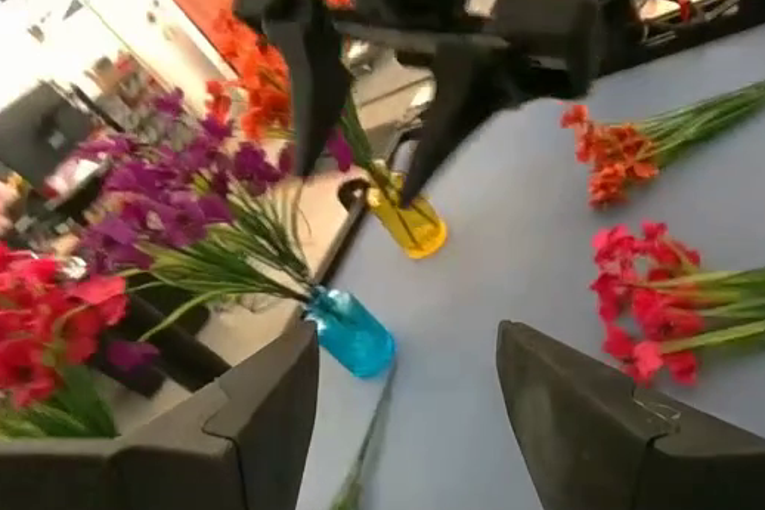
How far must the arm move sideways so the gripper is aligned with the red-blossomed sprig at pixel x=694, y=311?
21.9 cm to the right
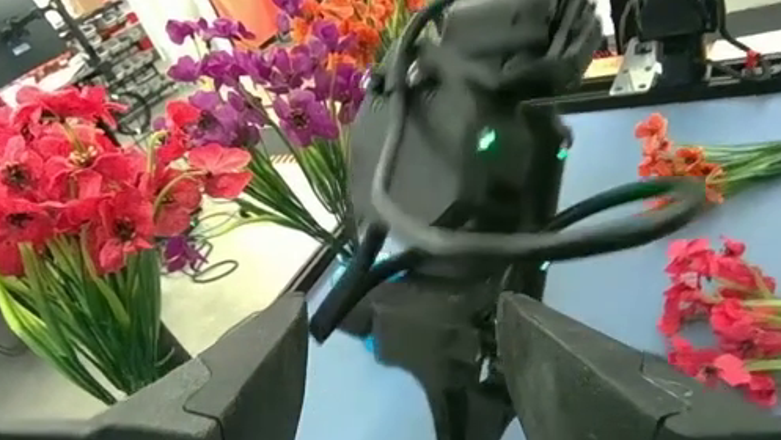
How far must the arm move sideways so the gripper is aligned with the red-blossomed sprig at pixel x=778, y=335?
27.1 cm to the right
